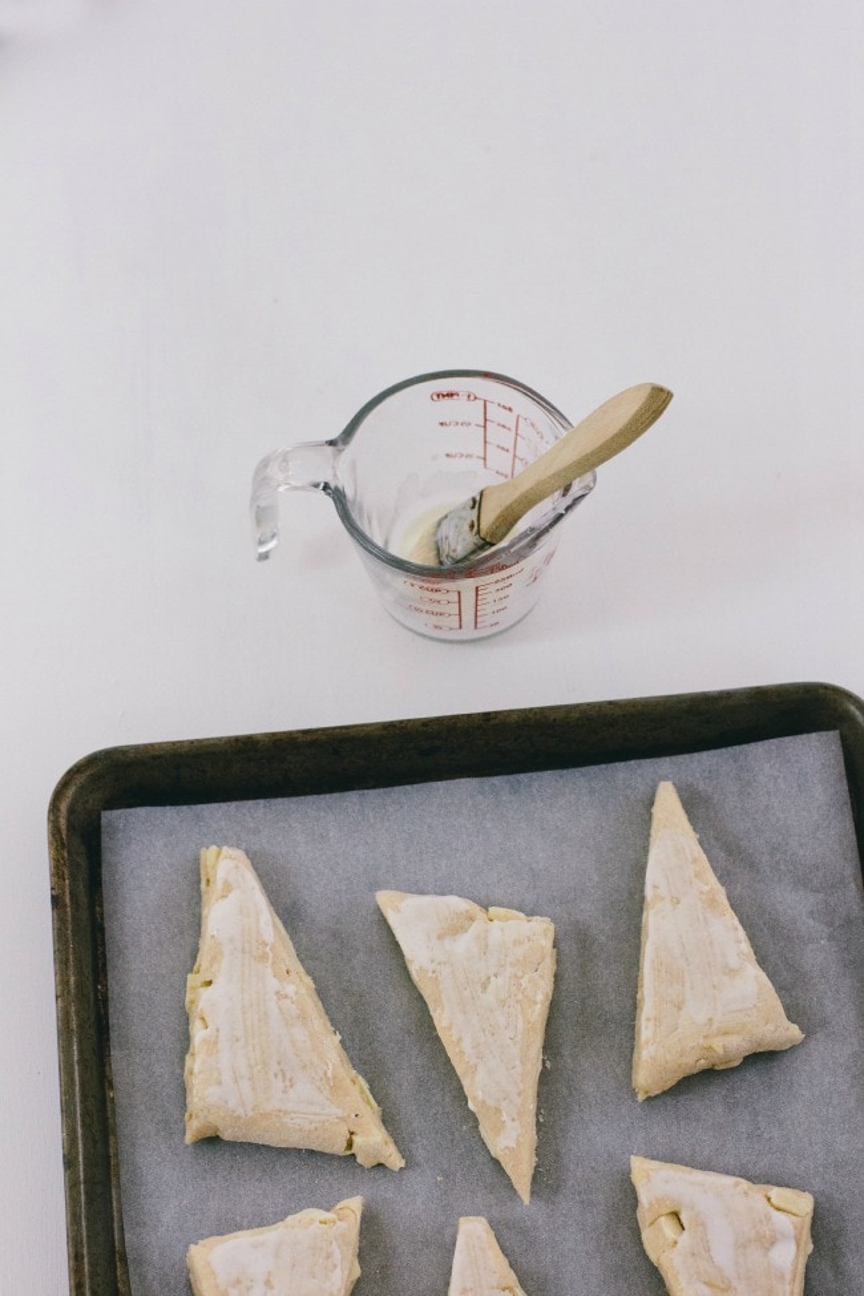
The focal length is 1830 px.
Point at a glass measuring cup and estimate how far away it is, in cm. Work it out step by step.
Location: (422, 487)
Endpoints: (267, 455), (554, 527)
Size in pixels = sqrt((554 - 267)**2 + (527 - 455)**2) = 296 px
Physical size ~ 11.6 cm
Distance from the camera = focal length * physical size / size in pixels = 1830 * 11.6 / 296 = 71.7 cm
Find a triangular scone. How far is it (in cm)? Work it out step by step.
Location: (267, 1033)
Endpoints: (201, 852), (315, 1150)
Size in pixels = sqrt((315 - 201)**2 + (1150 - 852)**2) = 319 px
Physical size ~ 11.7 cm
Distance from the camera = focal length * physical size / size in pixels = 1830 * 11.7 / 319 = 67.1 cm
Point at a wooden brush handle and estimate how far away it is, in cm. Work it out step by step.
Location: (572, 457)
Endpoints: (479, 527), (665, 388)
Size in pixels = sqrt((665 - 479)**2 + (527 - 388)**2) = 232 px
Physical size ~ 8.0 cm
Distance from the camera = focal length * physical size / size in pixels = 1830 * 8.0 / 232 = 63.1 cm
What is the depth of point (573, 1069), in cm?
68.5
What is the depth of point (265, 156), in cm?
80.0
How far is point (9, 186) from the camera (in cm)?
79.0
